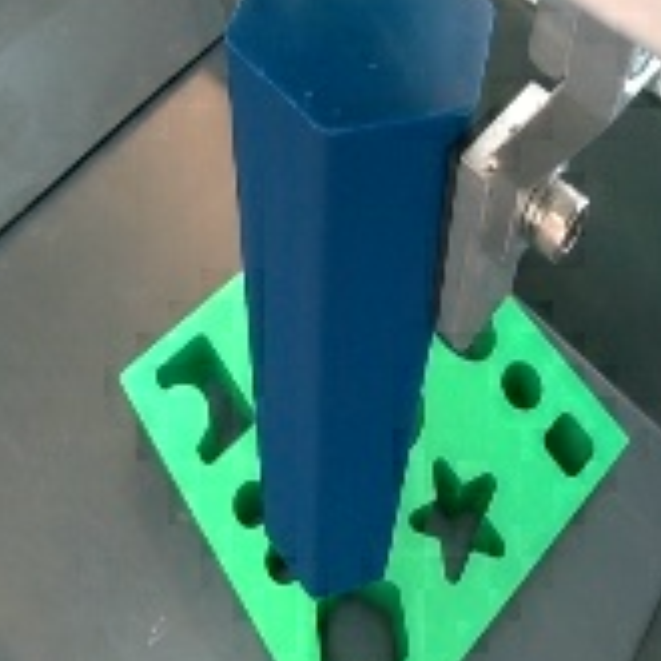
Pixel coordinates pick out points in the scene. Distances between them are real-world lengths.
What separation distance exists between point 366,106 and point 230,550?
279mm

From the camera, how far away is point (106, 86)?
1.741 ft

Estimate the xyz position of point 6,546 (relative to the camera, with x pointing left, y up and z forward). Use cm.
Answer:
(20.9, -10.5, 40.6)

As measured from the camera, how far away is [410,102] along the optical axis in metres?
0.115

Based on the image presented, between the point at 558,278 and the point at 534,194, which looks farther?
the point at 558,278

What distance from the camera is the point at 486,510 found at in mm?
368

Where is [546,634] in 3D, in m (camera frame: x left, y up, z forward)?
(-0.137, -0.144, 0.388)

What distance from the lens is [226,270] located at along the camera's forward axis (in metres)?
0.489

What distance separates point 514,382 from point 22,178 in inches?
15.57

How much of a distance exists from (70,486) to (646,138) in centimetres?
40.7

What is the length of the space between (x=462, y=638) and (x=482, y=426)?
0.321 feet

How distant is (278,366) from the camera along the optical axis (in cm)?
16.3

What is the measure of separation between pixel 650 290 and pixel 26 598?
0.431m

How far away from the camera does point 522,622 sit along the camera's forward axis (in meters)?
0.391

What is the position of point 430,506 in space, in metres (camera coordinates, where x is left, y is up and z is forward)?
(-0.061, -0.080, 0.376)

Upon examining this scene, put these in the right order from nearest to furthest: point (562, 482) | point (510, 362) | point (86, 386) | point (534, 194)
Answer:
point (534, 194)
point (562, 482)
point (510, 362)
point (86, 386)

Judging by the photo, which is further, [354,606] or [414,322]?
[354,606]

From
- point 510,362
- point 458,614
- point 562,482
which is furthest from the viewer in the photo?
point 510,362

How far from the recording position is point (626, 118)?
380 mm

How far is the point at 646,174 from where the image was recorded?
384 millimetres

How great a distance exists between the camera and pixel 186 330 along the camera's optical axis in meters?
0.410
